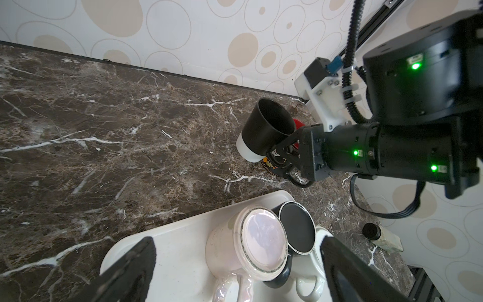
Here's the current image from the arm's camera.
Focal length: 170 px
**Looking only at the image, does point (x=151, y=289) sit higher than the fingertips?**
No

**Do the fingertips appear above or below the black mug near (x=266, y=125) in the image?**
Below

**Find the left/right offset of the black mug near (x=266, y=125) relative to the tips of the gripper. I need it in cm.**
Right 5.4 cm

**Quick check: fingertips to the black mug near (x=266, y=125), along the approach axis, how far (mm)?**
234 mm

